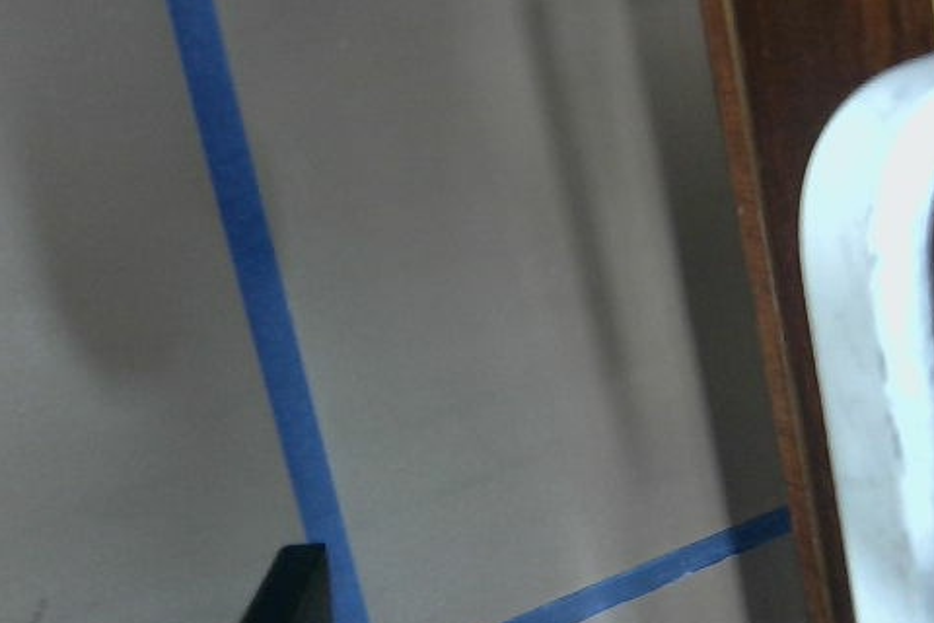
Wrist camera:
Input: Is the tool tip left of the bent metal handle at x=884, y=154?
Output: yes
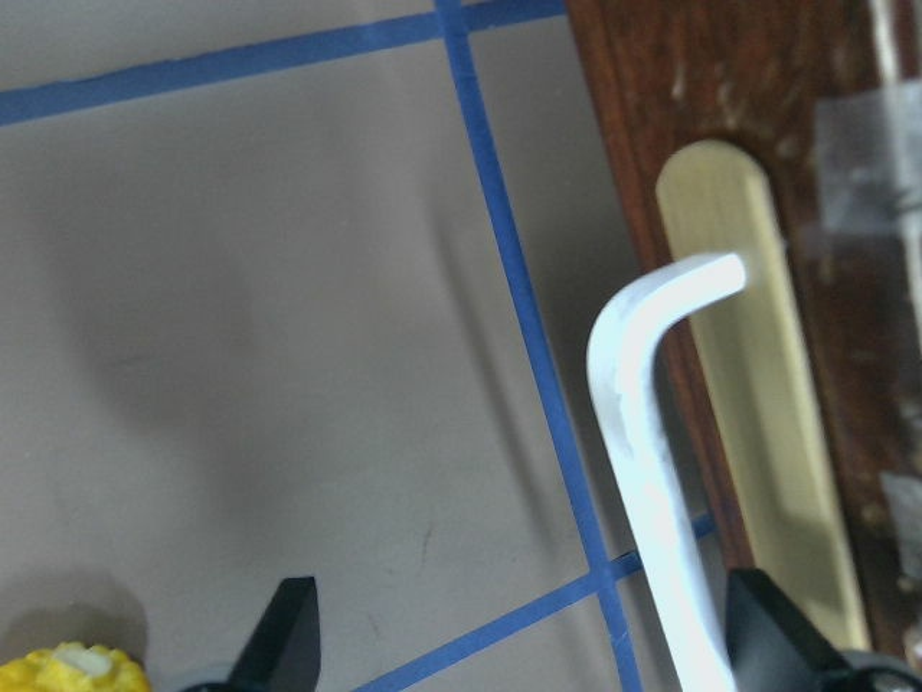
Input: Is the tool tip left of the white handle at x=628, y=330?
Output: yes
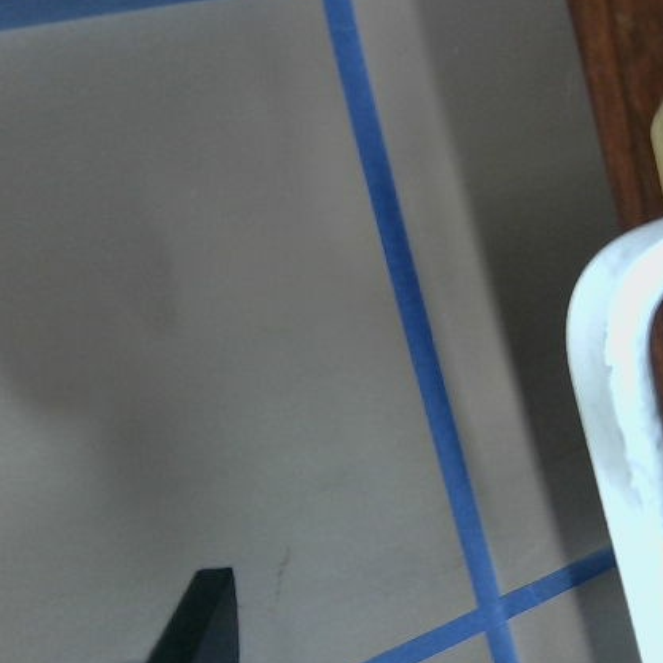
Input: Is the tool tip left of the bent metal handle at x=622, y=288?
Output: yes
